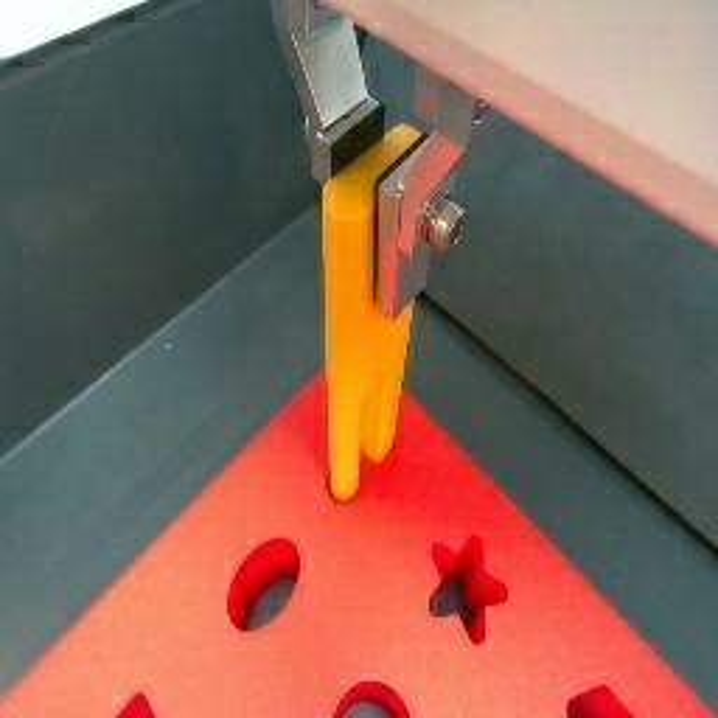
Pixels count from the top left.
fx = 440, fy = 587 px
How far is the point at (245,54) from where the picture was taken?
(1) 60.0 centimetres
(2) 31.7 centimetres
2
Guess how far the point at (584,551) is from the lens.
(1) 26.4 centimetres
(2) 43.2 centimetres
1
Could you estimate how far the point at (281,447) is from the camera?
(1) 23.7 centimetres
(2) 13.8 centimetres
1
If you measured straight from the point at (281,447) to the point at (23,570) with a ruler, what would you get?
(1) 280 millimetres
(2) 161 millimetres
2
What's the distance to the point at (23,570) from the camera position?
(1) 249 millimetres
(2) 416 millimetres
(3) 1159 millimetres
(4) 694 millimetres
1
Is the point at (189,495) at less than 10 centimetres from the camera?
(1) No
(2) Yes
1
